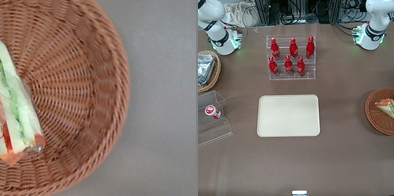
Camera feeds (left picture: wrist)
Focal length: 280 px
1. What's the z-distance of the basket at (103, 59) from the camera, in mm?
roughly 361 millimeters
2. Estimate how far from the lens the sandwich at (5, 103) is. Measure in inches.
roughly 12 inches
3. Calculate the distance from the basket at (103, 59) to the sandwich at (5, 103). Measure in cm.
roughly 13 centimeters
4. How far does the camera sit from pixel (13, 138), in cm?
roughly 28 centimeters
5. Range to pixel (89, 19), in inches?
roughly 13 inches
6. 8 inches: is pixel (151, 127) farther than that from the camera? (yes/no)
yes
